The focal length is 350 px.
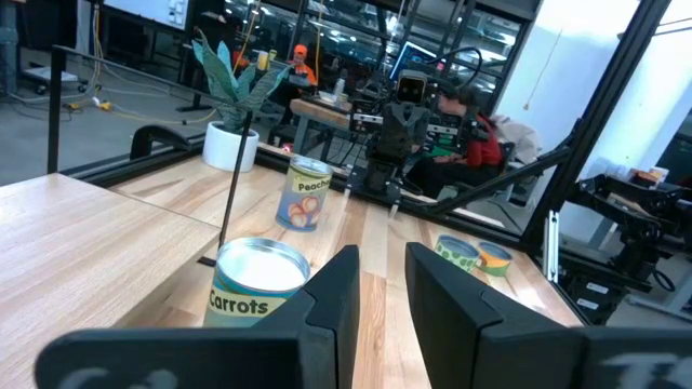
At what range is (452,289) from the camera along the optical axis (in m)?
0.073

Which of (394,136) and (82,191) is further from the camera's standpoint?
(394,136)

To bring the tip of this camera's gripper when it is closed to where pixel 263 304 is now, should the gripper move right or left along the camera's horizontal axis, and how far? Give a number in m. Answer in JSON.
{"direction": "left", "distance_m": 0.067}

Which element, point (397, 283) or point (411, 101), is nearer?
point (397, 283)

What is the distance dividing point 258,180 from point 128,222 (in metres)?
0.345

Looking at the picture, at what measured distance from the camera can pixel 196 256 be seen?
33.5 cm

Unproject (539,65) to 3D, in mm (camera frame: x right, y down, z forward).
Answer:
(2022, -1415, 3711)

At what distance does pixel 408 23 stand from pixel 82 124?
3175 mm

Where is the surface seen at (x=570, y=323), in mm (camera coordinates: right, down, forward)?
(337, 193, 530)

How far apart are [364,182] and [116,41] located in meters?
4.551

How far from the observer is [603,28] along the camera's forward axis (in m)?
3.456

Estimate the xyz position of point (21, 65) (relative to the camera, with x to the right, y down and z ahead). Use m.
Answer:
(-3.094, -1.246, 3.269)

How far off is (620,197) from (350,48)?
11.318 feet

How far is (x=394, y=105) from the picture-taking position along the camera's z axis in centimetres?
57.8

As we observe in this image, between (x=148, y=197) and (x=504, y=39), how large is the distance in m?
4.280

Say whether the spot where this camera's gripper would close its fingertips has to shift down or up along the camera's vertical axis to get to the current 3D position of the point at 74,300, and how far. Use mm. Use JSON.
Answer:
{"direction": "down", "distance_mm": 53}

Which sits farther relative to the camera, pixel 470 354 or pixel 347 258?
pixel 347 258

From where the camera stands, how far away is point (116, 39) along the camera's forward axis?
396.4cm

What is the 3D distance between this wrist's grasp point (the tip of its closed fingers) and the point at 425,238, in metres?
0.577

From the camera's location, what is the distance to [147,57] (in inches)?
160.20

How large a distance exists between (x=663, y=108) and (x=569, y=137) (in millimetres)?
3395

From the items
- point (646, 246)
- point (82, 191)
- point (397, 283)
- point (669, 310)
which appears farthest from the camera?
point (669, 310)

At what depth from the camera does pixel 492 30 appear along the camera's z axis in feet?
12.680

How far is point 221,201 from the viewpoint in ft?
1.804

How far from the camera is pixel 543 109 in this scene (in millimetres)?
3724

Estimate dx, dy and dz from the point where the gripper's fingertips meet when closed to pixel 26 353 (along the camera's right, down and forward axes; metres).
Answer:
(-0.196, 0.071, 0.091)

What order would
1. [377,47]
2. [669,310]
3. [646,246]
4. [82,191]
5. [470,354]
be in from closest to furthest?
[470,354], [82,191], [646,246], [669,310], [377,47]
